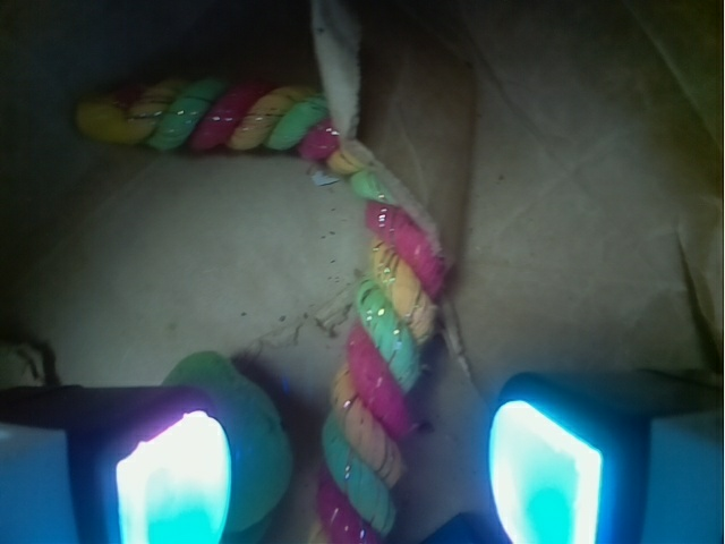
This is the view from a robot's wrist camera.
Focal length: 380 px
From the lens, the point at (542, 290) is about 0.096 metres away.
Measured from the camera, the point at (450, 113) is 0.096 metres away.
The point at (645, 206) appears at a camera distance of 0.091 metres.
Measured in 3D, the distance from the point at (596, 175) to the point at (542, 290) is 0.033 metres.
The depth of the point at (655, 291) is 0.091 metres.
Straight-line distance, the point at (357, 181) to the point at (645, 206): 0.074 metres.
